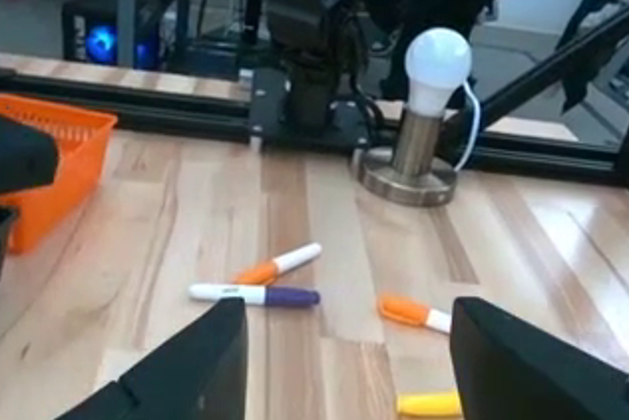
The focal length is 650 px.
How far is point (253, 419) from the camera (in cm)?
35.4
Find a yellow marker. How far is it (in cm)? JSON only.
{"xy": [419, 405], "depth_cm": 37.1}
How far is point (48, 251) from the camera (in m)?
0.459
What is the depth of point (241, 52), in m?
2.846
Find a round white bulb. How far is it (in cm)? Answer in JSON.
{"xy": [440, 56], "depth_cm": 55.6}
